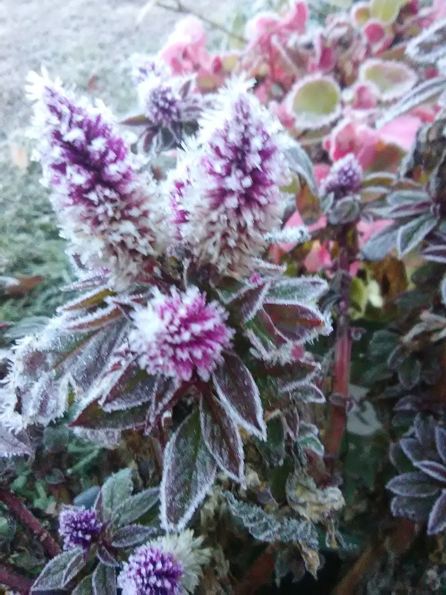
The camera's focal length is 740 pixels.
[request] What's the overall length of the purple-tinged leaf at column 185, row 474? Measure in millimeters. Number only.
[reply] 38
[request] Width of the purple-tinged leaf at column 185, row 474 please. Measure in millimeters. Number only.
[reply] 16
